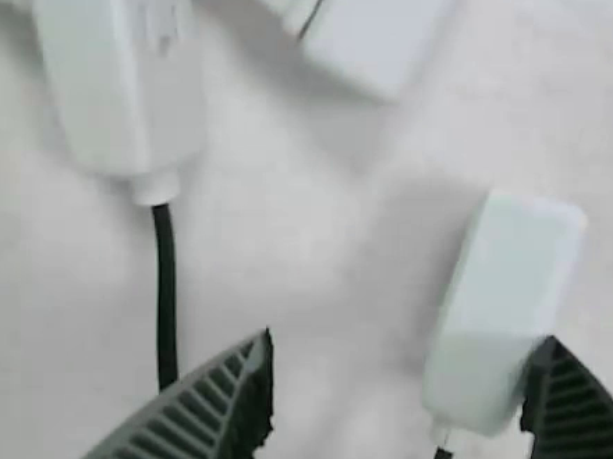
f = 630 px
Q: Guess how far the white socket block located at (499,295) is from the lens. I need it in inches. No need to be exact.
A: I'd say 5 in.
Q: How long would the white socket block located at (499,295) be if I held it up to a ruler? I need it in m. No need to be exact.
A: It measures roughly 0.06 m.
